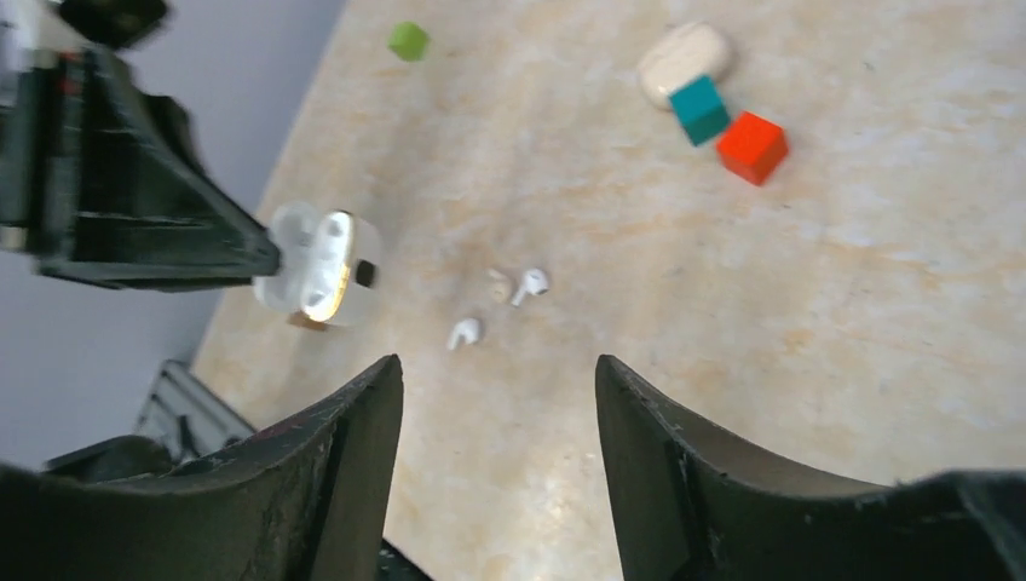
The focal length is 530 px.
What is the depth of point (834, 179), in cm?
26.7
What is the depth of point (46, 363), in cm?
54.3
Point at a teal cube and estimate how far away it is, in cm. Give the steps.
Location: (696, 102)
Endpoints: (681, 121), (721, 100)
Apparent size = √((721 − 681)² + (121 − 100)²) = 45 px
Actual size ≈ 2.4 cm
Depth = focal length × actual size / apparent size = 530 × 2.4 / 45 = 28.3 cm
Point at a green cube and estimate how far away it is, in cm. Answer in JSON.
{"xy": [408, 42], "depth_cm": 49.9}
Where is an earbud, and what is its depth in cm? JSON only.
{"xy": [532, 281], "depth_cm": 35.3}
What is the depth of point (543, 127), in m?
0.393
